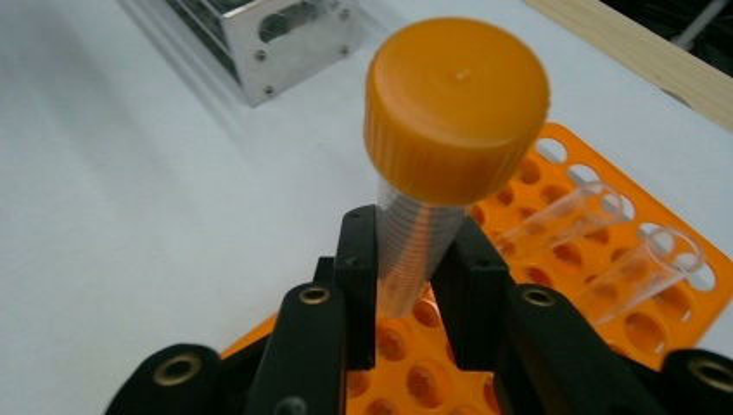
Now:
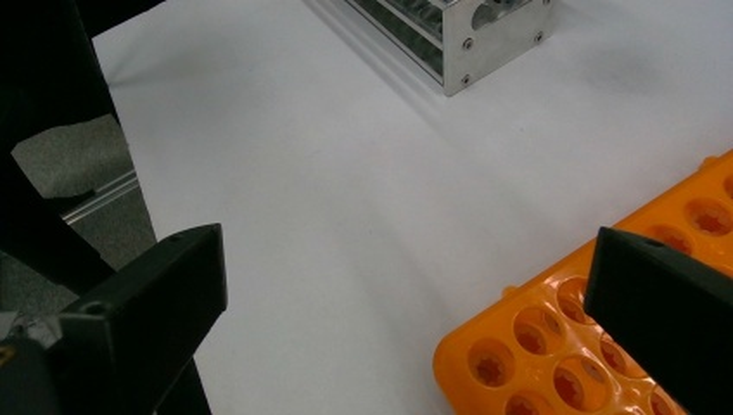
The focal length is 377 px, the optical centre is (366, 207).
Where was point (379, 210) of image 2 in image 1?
[164, 232]
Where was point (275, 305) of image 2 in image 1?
[26, 351]
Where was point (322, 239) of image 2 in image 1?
[95, 268]
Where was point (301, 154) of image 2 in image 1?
[80, 168]
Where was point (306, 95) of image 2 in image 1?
[94, 97]
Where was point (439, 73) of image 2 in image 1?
[238, 83]
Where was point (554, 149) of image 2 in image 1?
[345, 165]
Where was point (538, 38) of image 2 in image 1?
[344, 52]
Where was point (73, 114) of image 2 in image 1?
out of view
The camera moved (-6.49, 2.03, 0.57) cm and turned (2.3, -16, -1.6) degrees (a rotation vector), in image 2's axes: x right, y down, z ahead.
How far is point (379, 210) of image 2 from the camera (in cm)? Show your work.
Same point in image 1: (164, 232)
Lens distortion: small
Without the rotation = (164, 232) rotated by (-2.3, 16, 1.6) degrees = (283, 240)
Disparity in x = 283 − 379 = -96 px
Pixels from centre = 283 − 366 = -83 px
Depth = (focal length × move right − pixels from centre × move ahead) / disparity = (377 × (-6.49) − (-83) × 0.57) / (-96) = (-2446.73 − (-47.31)) / (-96) = -2399.42 / (-96) = 25.0 cm
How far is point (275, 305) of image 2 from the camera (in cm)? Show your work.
Same point in image 1: (26, 351)
Lens distortion: small
Without the rotation = (26, 351) rotated by (-2.3, 16, 1.6) degrees = (175, 335)
Disparity in x = 175 − 275 = -100 px
Pixels from centre = 175 − 366 = -191 px
Depth = (focal length × move right − pixels from centre × move ahead) / disparity = (377 × (-6.49) − (-191) × 0.57) / (-100) = (-2446.73 − (-108.87)) / (-100) = -2337.86 / (-100) = 23.4 cm
